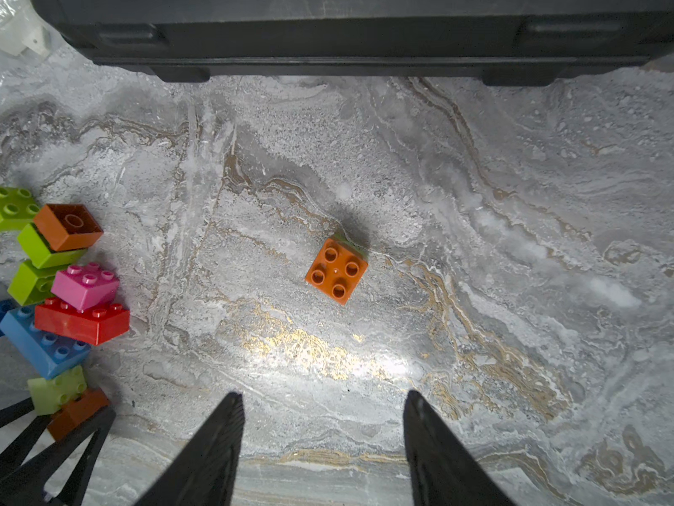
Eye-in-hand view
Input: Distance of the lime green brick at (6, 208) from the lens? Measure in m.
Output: 0.236 m.
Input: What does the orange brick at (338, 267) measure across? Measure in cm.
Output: 3.2 cm.
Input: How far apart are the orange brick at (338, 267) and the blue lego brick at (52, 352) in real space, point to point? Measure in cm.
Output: 25.7 cm.
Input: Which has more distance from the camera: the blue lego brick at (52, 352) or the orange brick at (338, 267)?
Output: The blue lego brick.
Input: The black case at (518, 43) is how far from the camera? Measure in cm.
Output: 14.2 cm.
